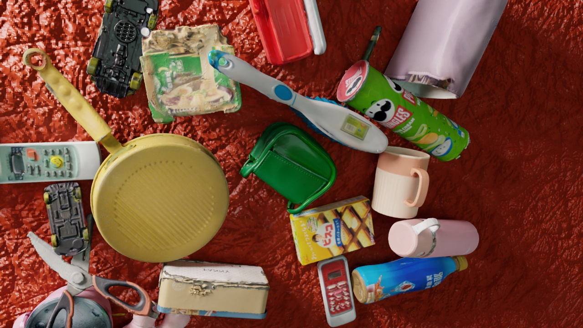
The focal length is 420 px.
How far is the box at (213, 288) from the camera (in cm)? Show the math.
Edge pixels: (159, 284), (268, 291)
Actual size across the view ≈ 17.4 cm
Apparent size = √((268 - 159)² + (291 - 284)²) = 109 px
Depth = focal length · actual size / apparent size = 420 · 17.4 / 109 = 67.0 cm
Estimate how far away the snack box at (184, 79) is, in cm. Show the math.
Edge pixels: (141, 68), (234, 53)
Actual size across the view ≈ 13.0 cm
Apparent size = √((234 - 141)² + (68 - 53)²) = 94 px
Depth = focal length · actual size / apparent size = 420 · 13.0 / 94 = 58.1 cm
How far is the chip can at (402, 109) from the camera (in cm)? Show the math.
Edge pixels: (343, 75), (466, 147)
Actual size across the view ≈ 23.2 cm
Apparent size = √((466 - 343)² + (147 - 75)²) = 143 px
Depth = focal length · actual size / apparent size = 420 · 23.2 / 143 = 68.1 cm
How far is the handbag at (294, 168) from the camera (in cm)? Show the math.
Edge pixels: (257, 139), (325, 192)
Actual size across the view ≈ 13.7 cm
Apparent size = √((325 - 257)² + (192 - 139)²) = 86 px
Depth = focal length · actual size / apparent size = 420 · 13.7 / 86 = 66.9 cm
